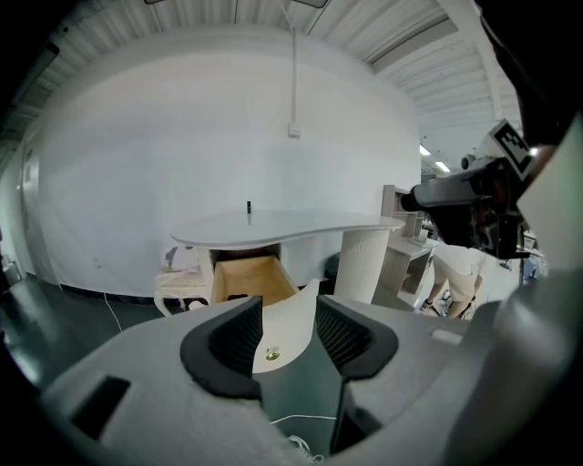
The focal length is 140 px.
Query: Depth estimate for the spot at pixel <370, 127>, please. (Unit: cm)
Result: ~104.5 cm.
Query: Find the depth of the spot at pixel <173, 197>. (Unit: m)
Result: ~0.693 m.
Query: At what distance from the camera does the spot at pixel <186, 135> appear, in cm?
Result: ~62.5 cm.
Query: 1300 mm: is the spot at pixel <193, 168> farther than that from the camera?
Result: No.
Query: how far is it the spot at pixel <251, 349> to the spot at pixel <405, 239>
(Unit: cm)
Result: ~192.5 cm.
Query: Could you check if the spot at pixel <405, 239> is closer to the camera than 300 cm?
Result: Yes.
